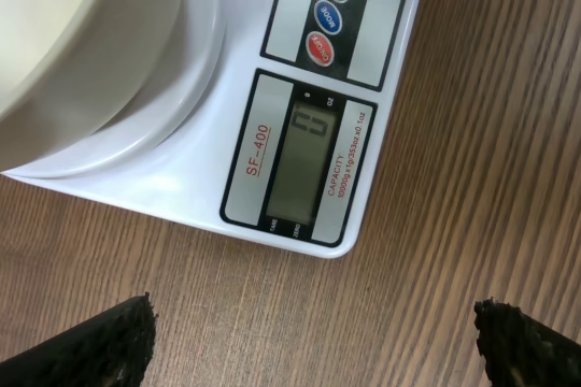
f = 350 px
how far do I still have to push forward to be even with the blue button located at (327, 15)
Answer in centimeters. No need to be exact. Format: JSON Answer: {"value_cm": 10}
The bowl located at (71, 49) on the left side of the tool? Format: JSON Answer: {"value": true}
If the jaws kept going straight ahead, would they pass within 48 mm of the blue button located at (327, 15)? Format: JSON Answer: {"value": false}
